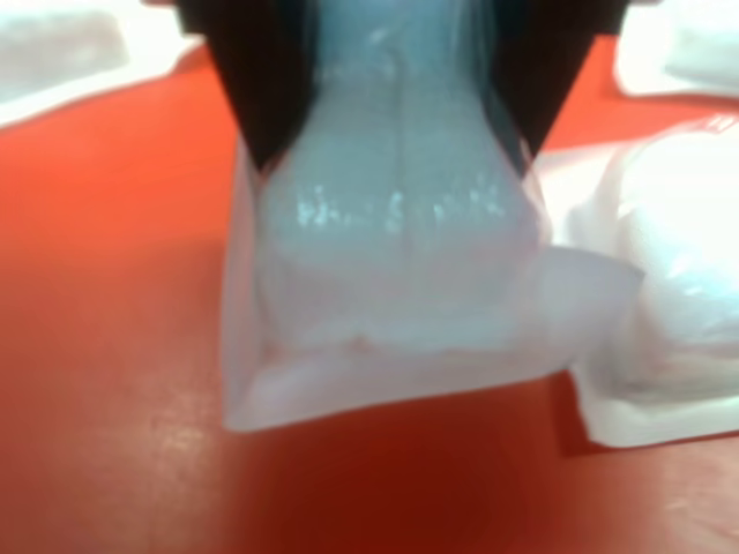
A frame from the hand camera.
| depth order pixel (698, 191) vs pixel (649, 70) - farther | pixel (649, 70) |
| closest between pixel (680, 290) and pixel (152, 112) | pixel (680, 290) |
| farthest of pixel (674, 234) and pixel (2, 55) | pixel (2, 55) |
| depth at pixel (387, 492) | 6 inches |
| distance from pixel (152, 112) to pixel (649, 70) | 5 inches |
